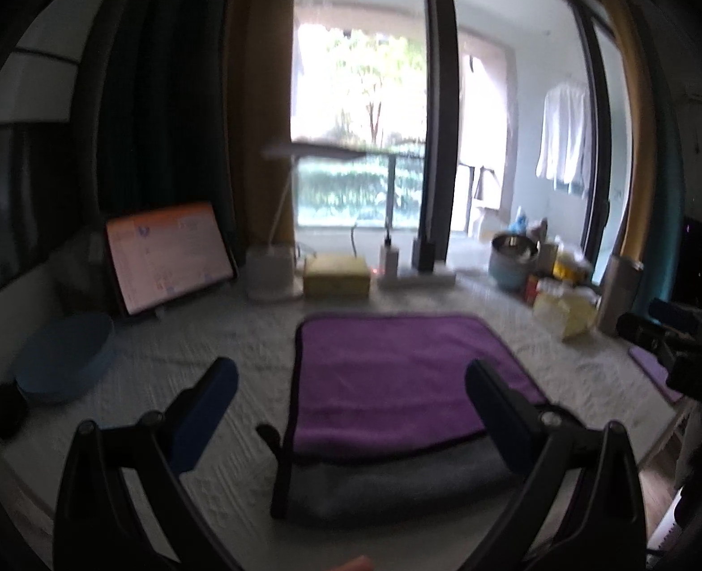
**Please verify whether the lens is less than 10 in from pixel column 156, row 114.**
nope

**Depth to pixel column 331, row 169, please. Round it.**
about 69 in

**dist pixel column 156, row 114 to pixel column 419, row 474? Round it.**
about 28 in

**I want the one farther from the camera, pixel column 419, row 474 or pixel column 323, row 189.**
pixel column 323, row 189

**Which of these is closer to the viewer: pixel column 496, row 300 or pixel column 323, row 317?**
pixel column 323, row 317

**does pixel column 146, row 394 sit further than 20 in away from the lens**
nope

